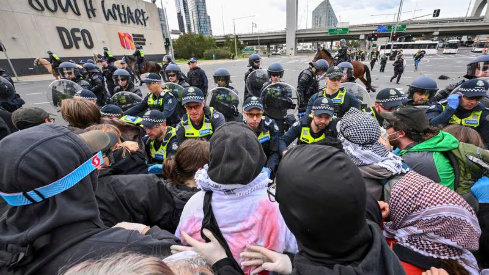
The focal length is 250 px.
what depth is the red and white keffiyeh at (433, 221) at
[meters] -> Around 1.004 m
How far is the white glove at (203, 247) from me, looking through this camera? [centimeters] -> Around 98.8 cm
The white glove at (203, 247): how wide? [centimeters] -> Around 10.6 cm
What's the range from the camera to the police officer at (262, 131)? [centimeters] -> Around 219.9 cm
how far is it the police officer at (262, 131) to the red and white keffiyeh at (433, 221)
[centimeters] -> Around 139.1 cm
